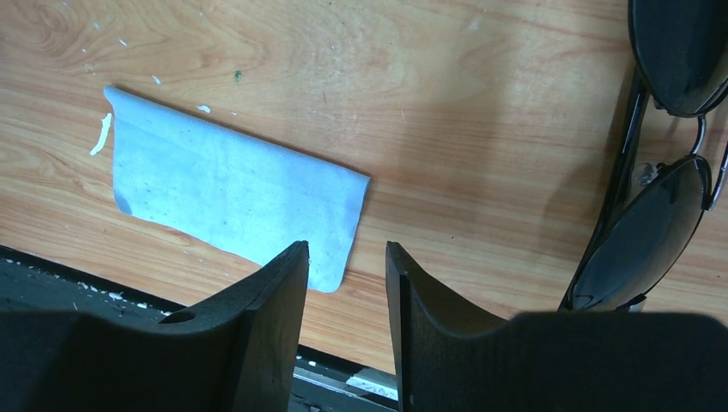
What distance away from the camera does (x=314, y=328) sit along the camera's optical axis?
0.217 metres

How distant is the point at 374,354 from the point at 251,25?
0.591 ft

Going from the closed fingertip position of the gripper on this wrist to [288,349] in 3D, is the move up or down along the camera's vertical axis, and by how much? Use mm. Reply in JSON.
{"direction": "down", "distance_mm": 24}

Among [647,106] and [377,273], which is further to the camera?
[377,273]

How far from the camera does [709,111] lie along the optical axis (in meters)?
0.109

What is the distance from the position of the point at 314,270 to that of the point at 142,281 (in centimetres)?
13.2

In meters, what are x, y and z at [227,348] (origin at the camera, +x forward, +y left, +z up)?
(0.061, 0.022, -0.024)

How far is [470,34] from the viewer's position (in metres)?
0.128

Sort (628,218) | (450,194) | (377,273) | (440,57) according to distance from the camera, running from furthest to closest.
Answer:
(377,273) > (450,194) > (440,57) > (628,218)

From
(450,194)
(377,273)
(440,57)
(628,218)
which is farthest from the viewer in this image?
(377,273)

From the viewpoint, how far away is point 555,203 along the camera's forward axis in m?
0.146

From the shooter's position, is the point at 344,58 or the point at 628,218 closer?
the point at 628,218

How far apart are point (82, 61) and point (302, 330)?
0.598 feet

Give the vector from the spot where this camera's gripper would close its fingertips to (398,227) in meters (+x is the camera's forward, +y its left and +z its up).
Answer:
(0.021, -0.023, 0.009)

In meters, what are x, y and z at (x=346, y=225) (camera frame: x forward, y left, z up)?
(0.177, 0.007, -0.010)

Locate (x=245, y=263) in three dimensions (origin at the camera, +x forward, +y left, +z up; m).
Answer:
(0.209, 0.065, -0.034)

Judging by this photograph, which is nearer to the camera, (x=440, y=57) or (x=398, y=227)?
(x=440, y=57)

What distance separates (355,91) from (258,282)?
8.6 centimetres

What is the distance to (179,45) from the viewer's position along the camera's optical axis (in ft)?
0.523

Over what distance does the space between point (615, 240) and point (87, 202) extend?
10.65 inches

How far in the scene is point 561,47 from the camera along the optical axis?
12.2 centimetres

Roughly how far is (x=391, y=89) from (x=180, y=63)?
9.6 centimetres

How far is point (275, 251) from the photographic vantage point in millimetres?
198

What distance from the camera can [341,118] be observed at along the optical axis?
0.154 m

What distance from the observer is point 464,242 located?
6.47 inches

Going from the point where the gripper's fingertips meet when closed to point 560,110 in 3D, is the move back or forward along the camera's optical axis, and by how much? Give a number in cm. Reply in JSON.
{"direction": "back", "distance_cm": 1.9}

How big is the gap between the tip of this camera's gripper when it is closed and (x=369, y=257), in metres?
0.036
